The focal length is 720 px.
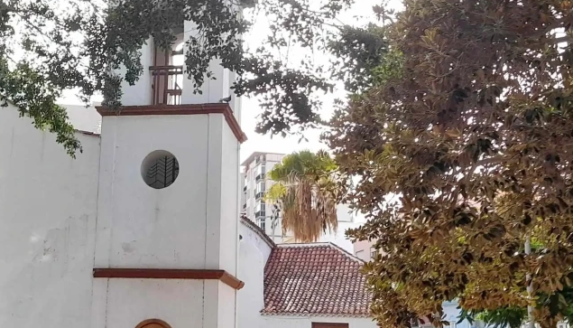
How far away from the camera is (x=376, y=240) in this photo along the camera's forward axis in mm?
7061

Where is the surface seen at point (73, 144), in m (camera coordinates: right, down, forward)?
(-2.74, -0.26, 9.35)

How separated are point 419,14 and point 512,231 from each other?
6.41 feet

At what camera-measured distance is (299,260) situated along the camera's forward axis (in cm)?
1916

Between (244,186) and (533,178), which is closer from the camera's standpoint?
(533,178)

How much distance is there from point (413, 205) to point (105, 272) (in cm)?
591

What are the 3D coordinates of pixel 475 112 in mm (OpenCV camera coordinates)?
(1400, -382, 5376)

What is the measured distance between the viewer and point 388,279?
21.2ft

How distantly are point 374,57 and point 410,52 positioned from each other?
4.91ft

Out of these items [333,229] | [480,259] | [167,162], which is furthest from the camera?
[333,229]

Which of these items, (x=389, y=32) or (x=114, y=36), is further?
(x=114, y=36)

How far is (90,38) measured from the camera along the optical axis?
8.28 m

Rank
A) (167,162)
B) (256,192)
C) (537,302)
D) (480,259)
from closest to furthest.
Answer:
1. (480,259)
2. (537,302)
3. (167,162)
4. (256,192)

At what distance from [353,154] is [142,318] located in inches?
178

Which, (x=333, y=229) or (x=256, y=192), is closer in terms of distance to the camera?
(x=333, y=229)

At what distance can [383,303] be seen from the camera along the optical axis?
7.03 meters

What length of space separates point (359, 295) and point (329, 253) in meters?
2.08

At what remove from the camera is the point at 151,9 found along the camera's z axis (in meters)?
7.95

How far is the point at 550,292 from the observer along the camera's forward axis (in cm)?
626

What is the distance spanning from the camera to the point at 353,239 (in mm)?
7156

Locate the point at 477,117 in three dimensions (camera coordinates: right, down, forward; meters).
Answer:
(1.42, -0.34, 5.36)

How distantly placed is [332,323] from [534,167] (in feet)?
40.1

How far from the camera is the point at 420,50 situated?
19.1 ft
